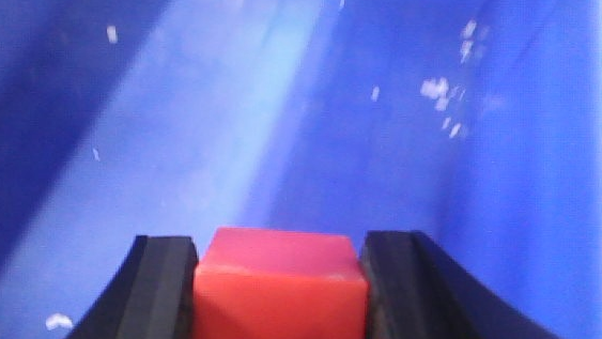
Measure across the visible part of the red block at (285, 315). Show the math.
Actual size ≈ 3.1 cm
Edges: (194, 313), (364, 317)
Size in the image = sqrt((364 - 194)^2 + (317 - 313)^2) = 170 px
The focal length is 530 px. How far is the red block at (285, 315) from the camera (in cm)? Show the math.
Depth = focal length * actual size / size in the image = 530 * 3.1 / 170 = 9.7 cm
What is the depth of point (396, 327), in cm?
8.3
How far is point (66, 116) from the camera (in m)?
0.371
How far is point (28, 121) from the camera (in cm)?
36.6
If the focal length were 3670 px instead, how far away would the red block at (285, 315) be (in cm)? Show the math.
Depth = focal length * actual size / size in the image = 3670 * 3.1 / 170 = 66.9 cm
